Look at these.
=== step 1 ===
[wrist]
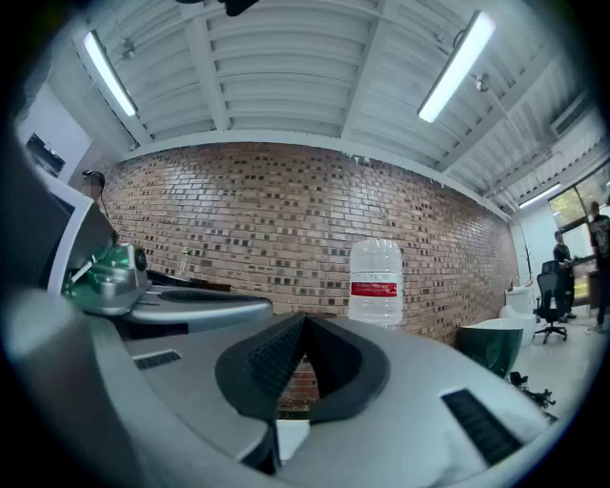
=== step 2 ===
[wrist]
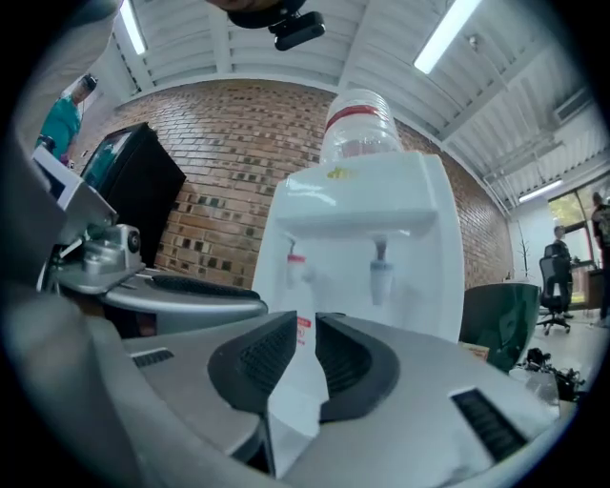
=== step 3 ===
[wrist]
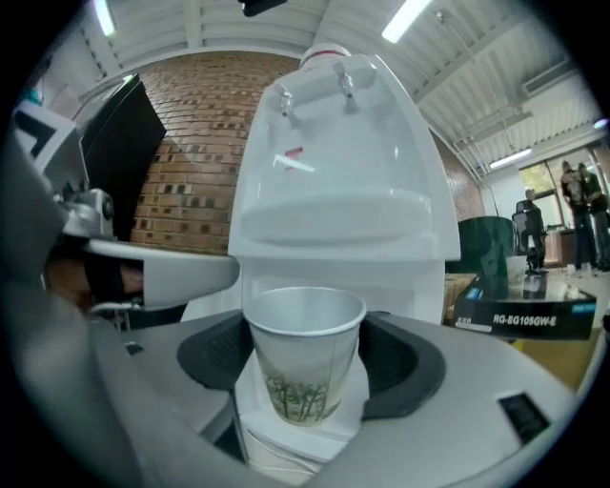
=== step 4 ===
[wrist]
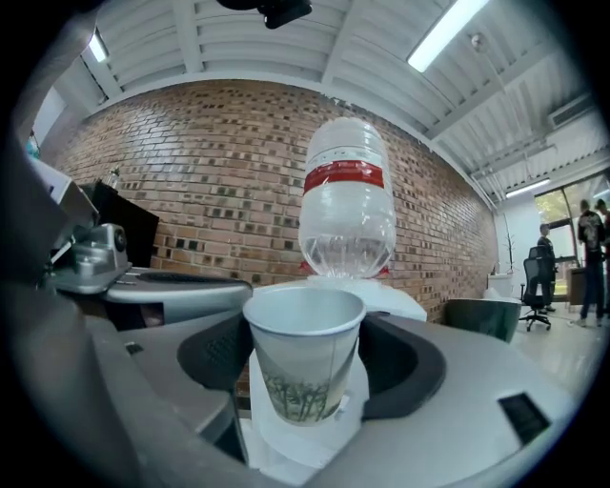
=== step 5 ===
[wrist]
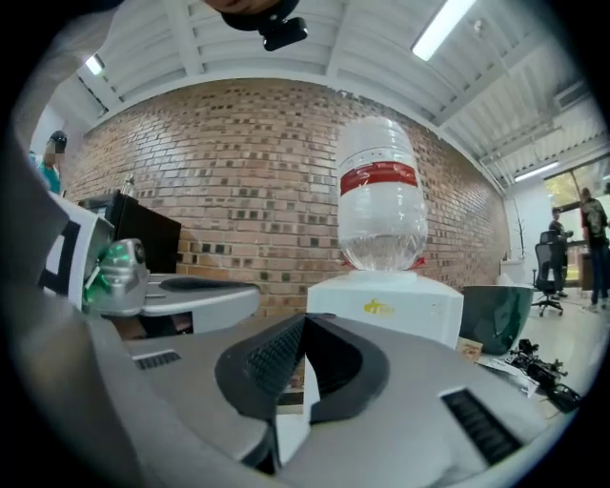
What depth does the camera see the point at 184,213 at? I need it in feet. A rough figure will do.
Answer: 2
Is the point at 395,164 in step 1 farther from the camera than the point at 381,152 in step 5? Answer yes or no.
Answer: Yes.
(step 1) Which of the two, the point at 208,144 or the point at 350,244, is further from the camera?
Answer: point at 208,144
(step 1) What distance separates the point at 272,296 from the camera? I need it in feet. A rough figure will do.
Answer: 3
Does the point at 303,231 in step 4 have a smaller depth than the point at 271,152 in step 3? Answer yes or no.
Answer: No.
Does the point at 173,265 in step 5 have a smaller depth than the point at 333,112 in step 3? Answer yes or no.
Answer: No.
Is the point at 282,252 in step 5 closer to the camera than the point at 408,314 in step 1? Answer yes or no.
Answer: Yes.
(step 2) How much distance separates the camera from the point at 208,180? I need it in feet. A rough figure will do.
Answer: 2
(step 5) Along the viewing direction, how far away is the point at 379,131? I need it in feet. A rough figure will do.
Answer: 1
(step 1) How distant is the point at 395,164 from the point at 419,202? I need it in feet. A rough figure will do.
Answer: 2
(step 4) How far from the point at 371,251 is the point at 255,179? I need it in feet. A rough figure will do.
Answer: 2
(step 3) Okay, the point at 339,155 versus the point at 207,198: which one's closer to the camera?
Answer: point at 339,155
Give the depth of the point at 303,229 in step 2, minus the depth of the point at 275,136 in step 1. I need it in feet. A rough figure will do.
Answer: -4
